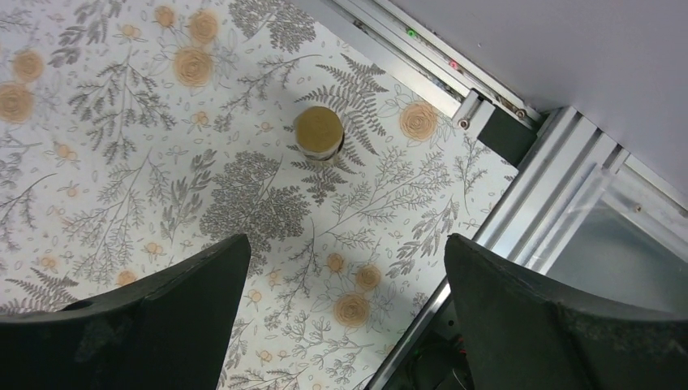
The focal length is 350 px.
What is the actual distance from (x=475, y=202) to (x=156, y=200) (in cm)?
33.8

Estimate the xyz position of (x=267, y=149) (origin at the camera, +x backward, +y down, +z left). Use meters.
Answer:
(-0.365, -0.052, 0.083)

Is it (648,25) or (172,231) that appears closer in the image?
(648,25)

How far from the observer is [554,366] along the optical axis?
7.0cm

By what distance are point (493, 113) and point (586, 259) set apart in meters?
0.20

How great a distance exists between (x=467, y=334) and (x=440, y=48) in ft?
1.23

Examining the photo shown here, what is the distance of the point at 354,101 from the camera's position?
0.37m

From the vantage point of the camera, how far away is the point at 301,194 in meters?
0.37

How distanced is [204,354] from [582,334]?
0.320 feet

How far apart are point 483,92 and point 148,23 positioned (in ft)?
1.23

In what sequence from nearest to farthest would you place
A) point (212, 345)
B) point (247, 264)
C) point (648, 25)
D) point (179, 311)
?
point (179, 311), point (212, 345), point (247, 264), point (648, 25)

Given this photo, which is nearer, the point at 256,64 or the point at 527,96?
the point at 256,64

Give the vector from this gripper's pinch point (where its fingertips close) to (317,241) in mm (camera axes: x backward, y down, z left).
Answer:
(-227, 27, 31)

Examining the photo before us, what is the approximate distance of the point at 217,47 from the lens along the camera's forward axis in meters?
0.35

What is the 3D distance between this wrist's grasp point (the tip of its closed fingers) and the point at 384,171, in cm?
23.3

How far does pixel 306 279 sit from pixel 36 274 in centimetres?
28.1

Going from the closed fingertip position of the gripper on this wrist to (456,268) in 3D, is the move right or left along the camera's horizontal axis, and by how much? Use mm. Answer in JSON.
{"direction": "right", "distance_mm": 42}

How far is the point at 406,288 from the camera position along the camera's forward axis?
0.39 m

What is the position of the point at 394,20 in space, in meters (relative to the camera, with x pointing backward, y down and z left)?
(-0.401, -0.205, -0.054)

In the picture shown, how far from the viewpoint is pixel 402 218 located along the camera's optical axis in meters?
0.38

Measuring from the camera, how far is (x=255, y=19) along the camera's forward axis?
0.35 m

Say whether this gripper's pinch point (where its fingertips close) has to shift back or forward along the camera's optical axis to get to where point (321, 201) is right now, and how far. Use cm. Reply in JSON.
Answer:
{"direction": "forward", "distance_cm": 22.3}

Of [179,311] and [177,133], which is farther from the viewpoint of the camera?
[177,133]

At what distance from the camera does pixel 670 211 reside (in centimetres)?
39.6

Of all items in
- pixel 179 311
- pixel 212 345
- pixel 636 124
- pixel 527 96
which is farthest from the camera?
pixel 527 96

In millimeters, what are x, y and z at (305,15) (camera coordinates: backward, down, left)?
(-356, -186, 43)

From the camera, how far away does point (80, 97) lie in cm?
35.0
